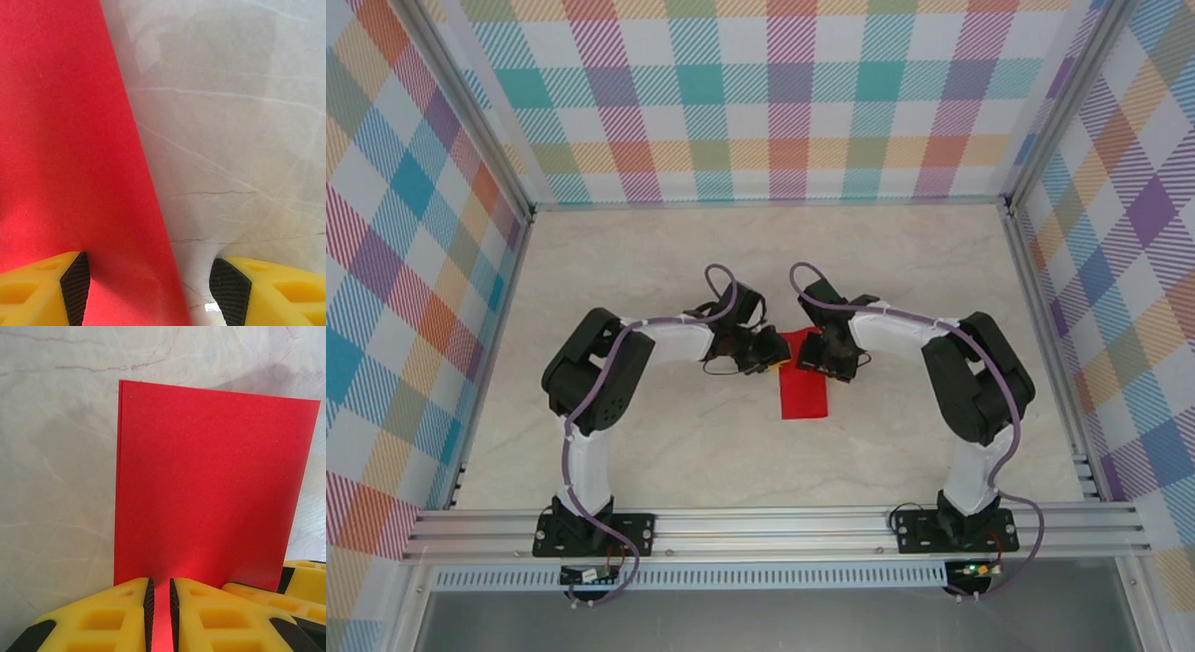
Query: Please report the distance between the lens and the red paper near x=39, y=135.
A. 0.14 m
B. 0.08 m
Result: B. 0.08 m
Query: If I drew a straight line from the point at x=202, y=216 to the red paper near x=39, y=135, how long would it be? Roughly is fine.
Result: 0.06 m.
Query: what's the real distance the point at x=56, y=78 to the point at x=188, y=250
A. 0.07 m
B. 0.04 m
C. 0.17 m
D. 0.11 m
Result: A. 0.07 m
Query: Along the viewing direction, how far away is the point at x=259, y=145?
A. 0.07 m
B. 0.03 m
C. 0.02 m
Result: A. 0.07 m
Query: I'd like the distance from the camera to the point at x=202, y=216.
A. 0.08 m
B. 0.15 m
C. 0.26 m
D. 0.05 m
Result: A. 0.08 m
